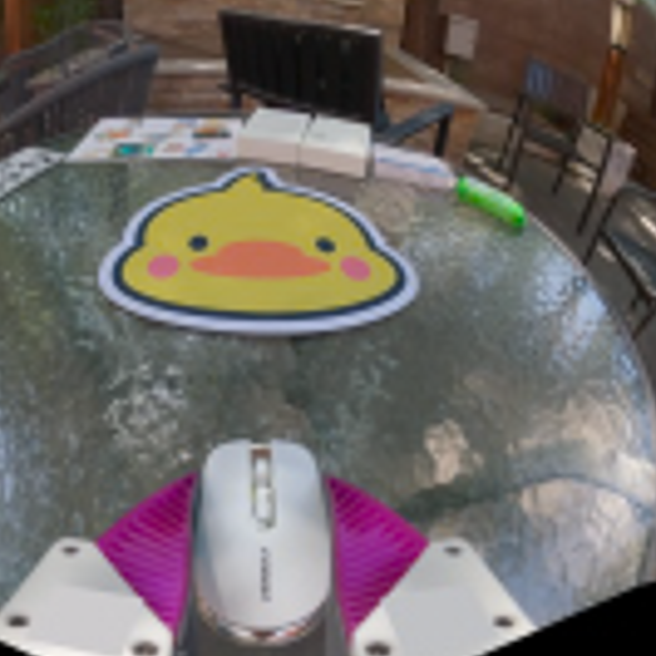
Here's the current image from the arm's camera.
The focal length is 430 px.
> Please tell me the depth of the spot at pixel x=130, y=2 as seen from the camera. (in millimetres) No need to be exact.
about 2762 mm
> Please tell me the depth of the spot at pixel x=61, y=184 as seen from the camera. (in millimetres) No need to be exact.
about 379 mm
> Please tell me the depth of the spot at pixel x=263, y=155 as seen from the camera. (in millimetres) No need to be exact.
about 464 mm
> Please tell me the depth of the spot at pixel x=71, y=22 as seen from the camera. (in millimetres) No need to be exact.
about 2335 mm
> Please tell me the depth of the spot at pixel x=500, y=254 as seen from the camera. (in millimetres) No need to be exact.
about 413 mm
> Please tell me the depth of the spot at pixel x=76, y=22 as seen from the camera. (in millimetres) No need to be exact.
about 2375 mm
